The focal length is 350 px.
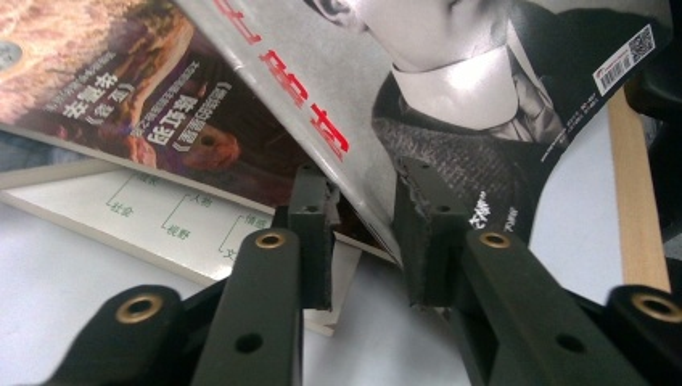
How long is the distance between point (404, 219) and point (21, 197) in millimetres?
135

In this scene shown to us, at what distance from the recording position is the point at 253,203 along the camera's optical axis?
12.1 centimetres

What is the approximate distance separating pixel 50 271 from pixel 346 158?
0.119 m

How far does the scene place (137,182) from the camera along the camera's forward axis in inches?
5.22

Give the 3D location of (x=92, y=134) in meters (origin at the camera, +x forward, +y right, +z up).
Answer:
(0.125, -0.090, 0.021)

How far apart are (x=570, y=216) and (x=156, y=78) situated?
0.203 m

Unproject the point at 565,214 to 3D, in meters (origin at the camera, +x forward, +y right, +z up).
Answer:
(0.174, 0.113, -0.011)

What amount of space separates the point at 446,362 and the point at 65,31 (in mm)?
210

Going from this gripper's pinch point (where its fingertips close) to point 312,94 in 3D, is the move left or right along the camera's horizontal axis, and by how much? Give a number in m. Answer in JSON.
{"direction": "left", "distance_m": 0.018}

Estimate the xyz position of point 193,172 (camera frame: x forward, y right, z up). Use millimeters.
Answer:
(123, -52, 7)

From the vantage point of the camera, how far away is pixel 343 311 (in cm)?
13.4

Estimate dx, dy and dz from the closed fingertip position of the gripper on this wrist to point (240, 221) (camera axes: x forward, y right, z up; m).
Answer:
(0.019, -0.047, -0.009)

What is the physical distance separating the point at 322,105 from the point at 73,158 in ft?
0.313

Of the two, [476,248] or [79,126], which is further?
[79,126]

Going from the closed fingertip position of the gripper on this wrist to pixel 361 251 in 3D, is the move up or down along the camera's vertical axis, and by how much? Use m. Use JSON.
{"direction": "down", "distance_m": 0.021}

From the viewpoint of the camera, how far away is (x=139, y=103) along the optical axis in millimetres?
135

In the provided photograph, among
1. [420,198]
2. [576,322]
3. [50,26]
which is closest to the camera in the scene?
[576,322]

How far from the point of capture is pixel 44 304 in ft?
0.402

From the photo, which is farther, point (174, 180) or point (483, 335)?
point (174, 180)

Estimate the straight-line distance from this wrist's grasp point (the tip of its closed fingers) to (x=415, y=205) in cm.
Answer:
2.6

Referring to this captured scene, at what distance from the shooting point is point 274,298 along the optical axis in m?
0.057

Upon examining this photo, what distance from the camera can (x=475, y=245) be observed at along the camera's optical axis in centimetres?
7.0

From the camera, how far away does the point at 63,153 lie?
0.127 m

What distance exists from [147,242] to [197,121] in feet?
0.159

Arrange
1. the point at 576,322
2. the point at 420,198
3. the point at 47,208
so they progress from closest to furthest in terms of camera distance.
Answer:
the point at 576,322
the point at 420,198
the point at 47,208

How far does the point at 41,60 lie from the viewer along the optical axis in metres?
0.141
